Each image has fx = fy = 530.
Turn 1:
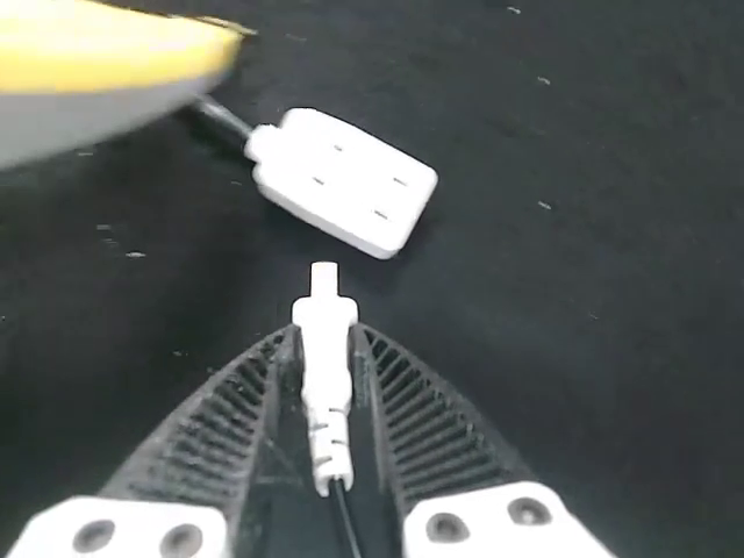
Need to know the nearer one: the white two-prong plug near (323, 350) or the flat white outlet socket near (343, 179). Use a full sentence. Comparing the white two-prong plug near (323, 350) and the flat white outlet socket near (343, 179), the smaller distance from the camera belongs to the white two-prong plug.
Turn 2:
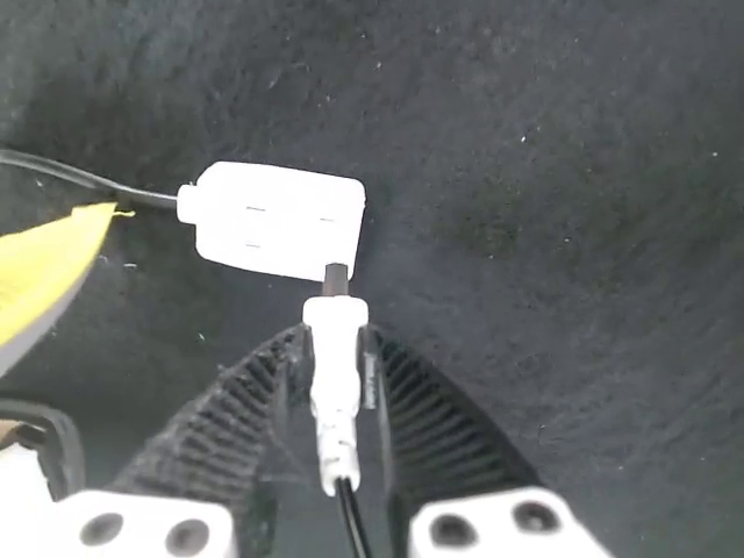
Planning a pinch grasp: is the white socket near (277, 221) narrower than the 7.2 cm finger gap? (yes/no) yes
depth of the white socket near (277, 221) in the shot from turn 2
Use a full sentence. The depth of the white socket near (277, 221) in the shot from turn 2 is 15.8 cm.
